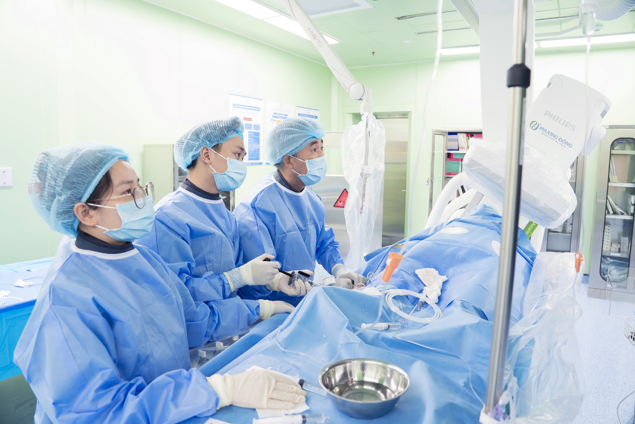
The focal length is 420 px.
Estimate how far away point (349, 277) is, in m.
1.688
